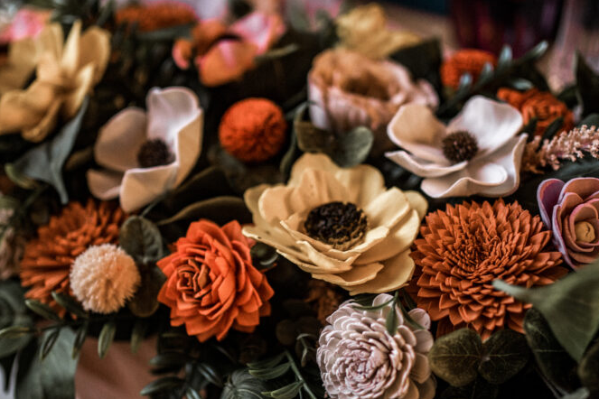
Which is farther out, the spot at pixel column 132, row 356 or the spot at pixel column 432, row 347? Looks like the spot at pixel column 132, row 356.
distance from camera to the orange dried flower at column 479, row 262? Its depth is about 18.5 in.
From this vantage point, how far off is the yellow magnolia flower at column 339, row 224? About 20.0 in.
